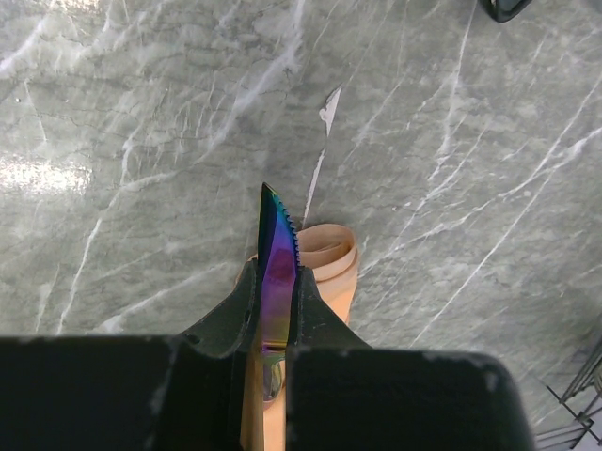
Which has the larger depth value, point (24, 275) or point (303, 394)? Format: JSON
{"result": "point (24, 275)"}
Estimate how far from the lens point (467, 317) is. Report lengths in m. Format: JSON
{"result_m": 0.36}
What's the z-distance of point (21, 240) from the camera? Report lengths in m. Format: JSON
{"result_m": 0.19}
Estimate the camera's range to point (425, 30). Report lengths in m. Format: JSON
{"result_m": 0.21}
